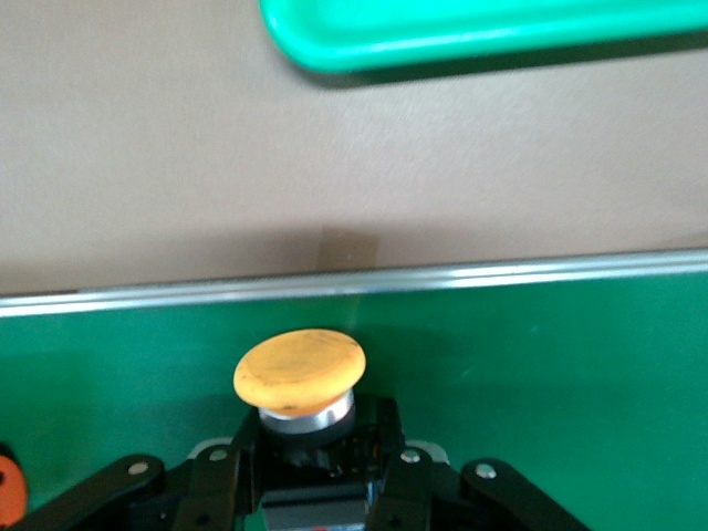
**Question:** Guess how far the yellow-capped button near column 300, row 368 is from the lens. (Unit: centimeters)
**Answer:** 13 cm.

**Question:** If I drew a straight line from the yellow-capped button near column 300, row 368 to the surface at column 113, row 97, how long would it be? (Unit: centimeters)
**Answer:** 17 cm.

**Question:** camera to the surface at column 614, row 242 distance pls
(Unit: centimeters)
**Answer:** 21 cm.

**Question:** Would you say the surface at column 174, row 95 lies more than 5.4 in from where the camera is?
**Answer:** Yes.

